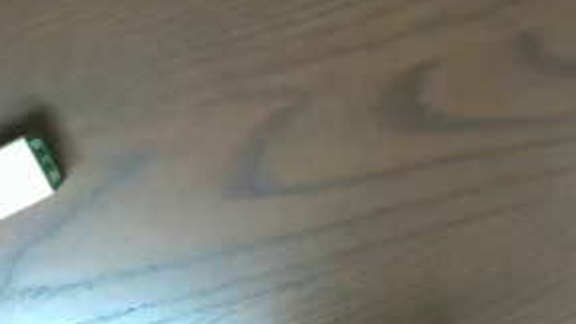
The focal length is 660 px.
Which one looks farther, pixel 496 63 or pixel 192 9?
pixel 496 63

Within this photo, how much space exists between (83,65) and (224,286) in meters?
0.138

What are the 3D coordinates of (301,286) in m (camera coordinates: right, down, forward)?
(0.007, 0.069, 0.362)

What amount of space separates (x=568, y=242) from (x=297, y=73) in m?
0.186

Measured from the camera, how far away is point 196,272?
1.158ft

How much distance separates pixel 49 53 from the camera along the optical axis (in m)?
0.329

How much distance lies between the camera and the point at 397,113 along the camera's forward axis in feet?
1.166

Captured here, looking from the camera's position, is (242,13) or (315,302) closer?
(242,13)

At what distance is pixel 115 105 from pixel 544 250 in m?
0.253

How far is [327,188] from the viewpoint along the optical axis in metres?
0.356

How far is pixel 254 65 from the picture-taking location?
0.342 metres

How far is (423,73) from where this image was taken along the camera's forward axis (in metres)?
0.354

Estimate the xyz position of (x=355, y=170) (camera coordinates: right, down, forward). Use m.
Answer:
(0.037, 0.005, 0.357)

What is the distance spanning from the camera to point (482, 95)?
0.360 m

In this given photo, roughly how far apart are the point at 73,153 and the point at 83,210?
30mm

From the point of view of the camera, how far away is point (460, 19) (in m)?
0.353

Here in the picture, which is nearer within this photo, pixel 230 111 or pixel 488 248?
pixel 230 111

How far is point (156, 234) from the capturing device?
34.7 centimetres

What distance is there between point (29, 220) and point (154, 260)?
6.8 centimetres

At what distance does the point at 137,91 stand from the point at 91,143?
3.6cm

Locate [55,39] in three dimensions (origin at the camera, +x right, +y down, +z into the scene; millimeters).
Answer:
(-117, -62, 328)
